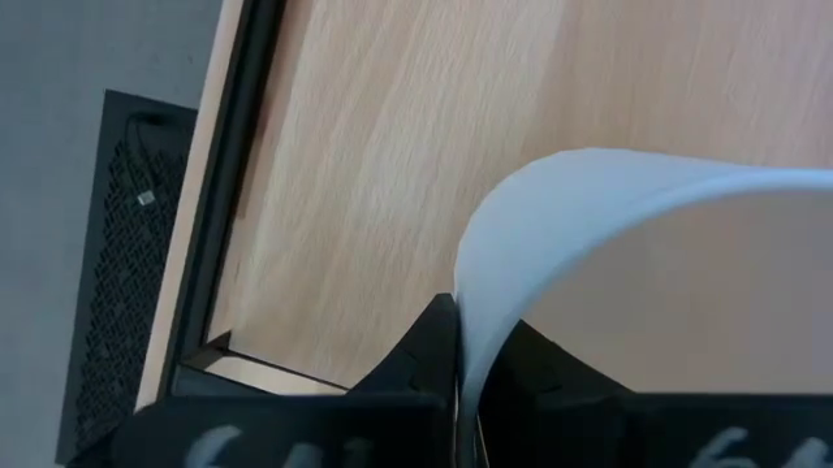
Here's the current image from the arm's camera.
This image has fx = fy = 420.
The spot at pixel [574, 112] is 0.0cm above the work surface.
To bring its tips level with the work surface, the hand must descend 4.4cm.
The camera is 15.2cm above the work surface.
